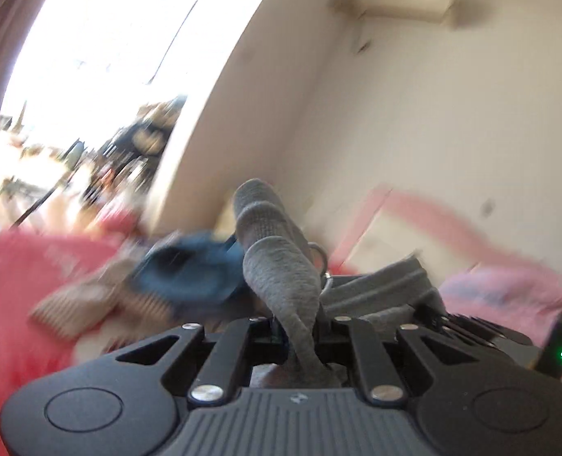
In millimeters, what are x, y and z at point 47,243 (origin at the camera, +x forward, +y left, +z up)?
(632, 611, -37)

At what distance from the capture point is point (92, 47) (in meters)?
2.293

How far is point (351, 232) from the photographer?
1.697 metres

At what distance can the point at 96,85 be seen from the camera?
253.1 cm

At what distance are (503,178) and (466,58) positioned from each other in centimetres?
80.0

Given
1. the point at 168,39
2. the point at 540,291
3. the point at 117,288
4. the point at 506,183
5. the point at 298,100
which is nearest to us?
the point at 117,288

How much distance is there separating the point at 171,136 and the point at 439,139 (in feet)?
5.641

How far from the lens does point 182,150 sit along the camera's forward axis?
1.832 m

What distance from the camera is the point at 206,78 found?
1.832 metres

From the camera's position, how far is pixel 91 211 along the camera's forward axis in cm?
198.7

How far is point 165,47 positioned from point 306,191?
233.3 centimetres

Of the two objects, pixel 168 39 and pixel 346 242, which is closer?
pixel 346 242

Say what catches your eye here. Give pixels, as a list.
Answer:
- grey sweatshirt (283, 273)
- red bed (6, 281)

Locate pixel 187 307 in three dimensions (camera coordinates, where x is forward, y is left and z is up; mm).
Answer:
(576, 186, -157)

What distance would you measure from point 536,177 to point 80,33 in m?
3.786

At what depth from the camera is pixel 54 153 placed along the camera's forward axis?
86.01 inches

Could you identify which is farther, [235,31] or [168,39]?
[168,39]

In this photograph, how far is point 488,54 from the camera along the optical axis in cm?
128.3
